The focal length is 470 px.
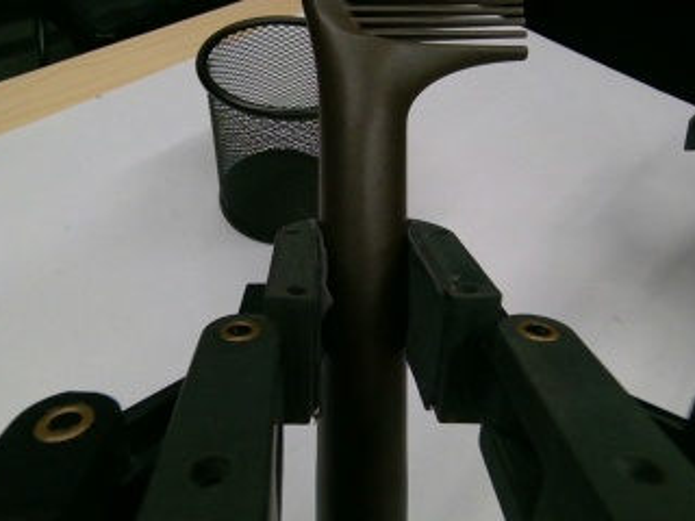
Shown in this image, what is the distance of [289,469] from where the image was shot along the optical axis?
0.213 m

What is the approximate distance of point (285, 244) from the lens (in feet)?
0.309

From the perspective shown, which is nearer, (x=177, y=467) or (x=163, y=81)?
(x=177, y=467)

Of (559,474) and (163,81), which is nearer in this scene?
(559,474)

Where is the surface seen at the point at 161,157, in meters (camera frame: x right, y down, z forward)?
(-0.131, -0.073, 0.326)

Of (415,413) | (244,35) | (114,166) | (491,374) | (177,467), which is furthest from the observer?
(114,166)

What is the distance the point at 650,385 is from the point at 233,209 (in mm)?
255

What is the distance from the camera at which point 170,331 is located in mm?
248

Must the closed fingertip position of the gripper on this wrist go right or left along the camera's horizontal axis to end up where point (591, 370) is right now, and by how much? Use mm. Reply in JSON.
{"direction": "right", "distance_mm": 28}

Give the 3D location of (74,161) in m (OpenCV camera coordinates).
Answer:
(-0.187, -0.068, 0.315)

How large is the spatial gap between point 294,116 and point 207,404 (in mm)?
178

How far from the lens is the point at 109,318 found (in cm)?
24.8

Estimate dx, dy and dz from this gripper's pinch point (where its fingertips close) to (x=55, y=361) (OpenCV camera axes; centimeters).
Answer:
(-15.2, 4.9, 11.8)

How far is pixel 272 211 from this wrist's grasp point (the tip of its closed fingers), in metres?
0.170

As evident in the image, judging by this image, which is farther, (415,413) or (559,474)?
(415,413)

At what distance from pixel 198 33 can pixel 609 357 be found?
45.8 centimetres

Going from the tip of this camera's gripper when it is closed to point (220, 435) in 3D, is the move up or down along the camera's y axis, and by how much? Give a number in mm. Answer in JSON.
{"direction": "down", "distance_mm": 18}

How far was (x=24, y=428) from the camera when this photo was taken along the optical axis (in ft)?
0.184

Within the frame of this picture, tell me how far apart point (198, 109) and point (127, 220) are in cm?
11.9

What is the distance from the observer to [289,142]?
0.756 feet

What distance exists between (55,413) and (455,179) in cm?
31.8

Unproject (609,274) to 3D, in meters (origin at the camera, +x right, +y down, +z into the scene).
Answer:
(0.167, 0.009, 0.306)

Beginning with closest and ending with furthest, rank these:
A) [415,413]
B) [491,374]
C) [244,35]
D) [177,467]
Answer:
[177,467] < [491,374] < [415,413] < [244,35]

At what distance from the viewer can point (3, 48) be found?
1.469m

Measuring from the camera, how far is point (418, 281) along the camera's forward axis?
0.092 metres

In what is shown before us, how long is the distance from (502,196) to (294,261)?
28.4cm

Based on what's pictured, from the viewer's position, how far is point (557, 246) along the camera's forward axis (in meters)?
0.316
